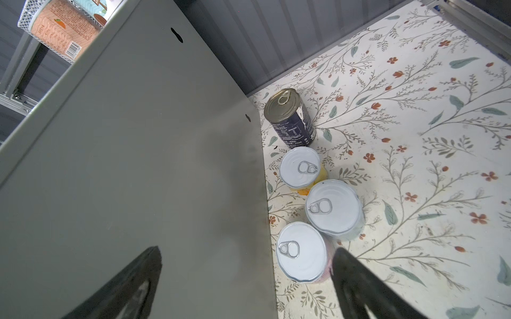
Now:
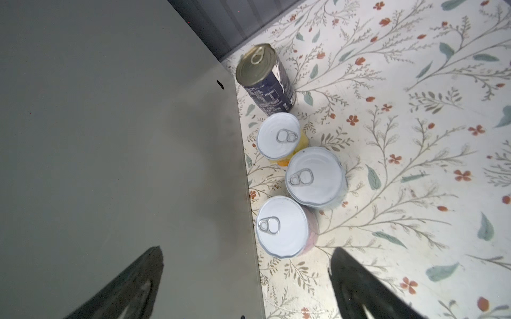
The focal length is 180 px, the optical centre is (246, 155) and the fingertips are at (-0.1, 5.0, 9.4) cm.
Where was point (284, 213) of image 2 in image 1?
[303, 238]
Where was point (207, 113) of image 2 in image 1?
[236, 142]
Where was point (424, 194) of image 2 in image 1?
[441, 233]
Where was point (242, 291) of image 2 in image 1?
[259, 312]
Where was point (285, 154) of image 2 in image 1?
[305, 184]
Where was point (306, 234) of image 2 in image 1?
[324, 261]
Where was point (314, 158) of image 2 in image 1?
[333, 190]
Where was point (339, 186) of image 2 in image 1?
[356, 217]
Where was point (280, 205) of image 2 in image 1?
[300, 231]
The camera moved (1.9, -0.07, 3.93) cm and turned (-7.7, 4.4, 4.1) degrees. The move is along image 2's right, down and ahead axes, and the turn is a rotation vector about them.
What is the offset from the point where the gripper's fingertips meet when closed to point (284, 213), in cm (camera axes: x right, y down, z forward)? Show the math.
Same point in image 1: (303, 238)
Lens distortion: small
Corrected for the turn = (303, 238) rotated by (7.7, -4.4, -4.1) degrees = (290, 205)
Parallax in y = 205 - 213 = -8 px, too small to triangulate
Estimated depth ≈ 24.2 cm
Right of the camera ≈ 5.1 cm
Down from the camera ≈ 7.3 cm
From the fingertips = (right, down, depth) - fingertips = (5.1, 7.3, 24.2) - (-0.1, 5.0, 9.4) = (5.2, 2.3, 14.8) cm
Between the fingers? no
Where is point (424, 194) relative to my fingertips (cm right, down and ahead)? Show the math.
Same point in image 1: (441, 233)
Lens distortion: small
Corrected for the turn = (441, 233) rotated by (7.7, -4.4, -4.1) degrees = (410, 189)
Parallax in x = 410 - 424 = -14 px
Pixels from centre = 410 - 246 = 164 px
Depth = (focal length · move right - pixels from centre · move ahead) / parallax = (180 · 1.9 - 164 · 3.93) / (-14) = (342 - 644.52) / (-14) = -302.52 / (-14) = 21.6 cm
Right of the camera ≈ 21.6 cm
Down from the camera ≈ 4.4 cm
From the fingertips = (right, down, depth) - fingertips = (21.6, 4.4, 21.6) - (-0.1, 5.0, 9.4) = (21.7, -0.6, 12.2) cm
Between the fingers? no
